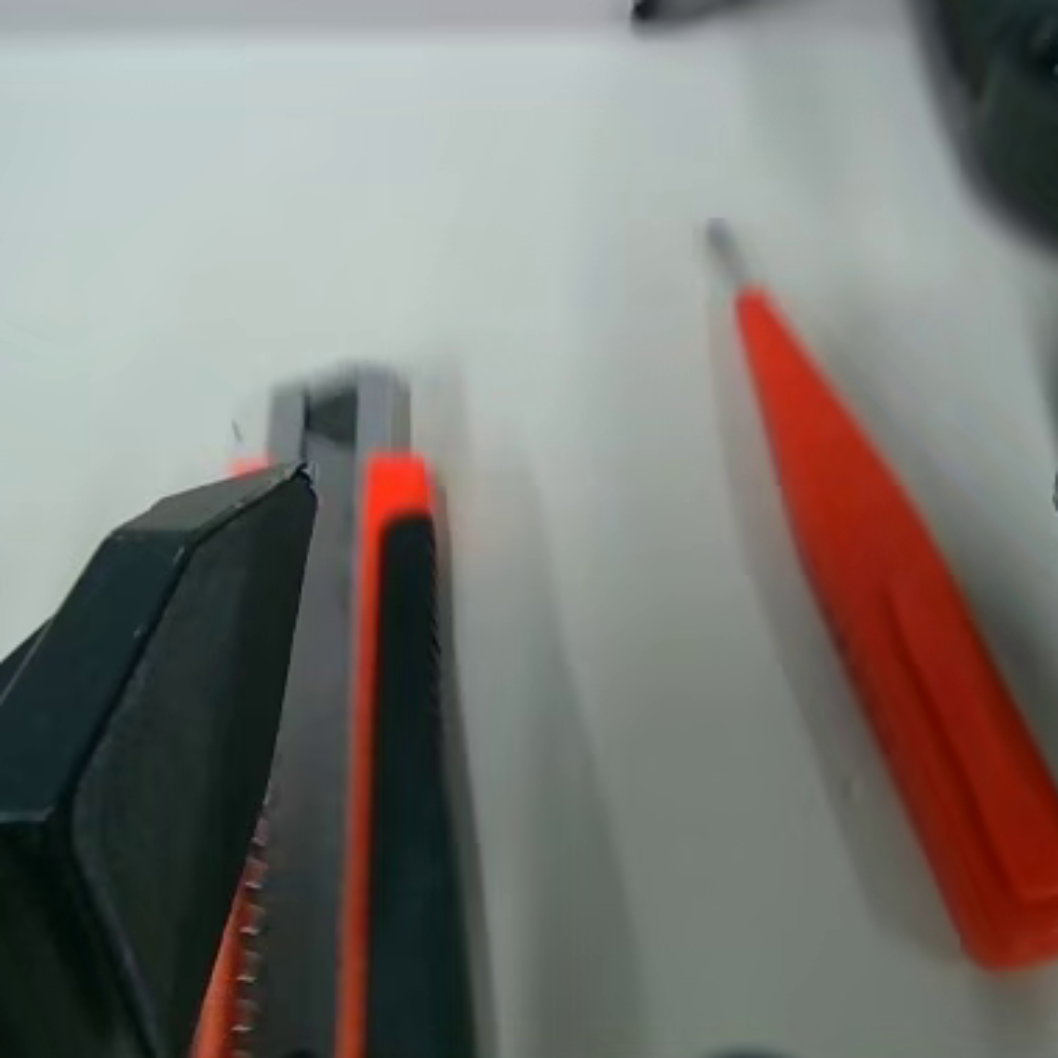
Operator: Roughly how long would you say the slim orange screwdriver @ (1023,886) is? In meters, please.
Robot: 0.10 meters.
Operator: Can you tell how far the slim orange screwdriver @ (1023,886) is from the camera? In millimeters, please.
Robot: 121 millimeters.
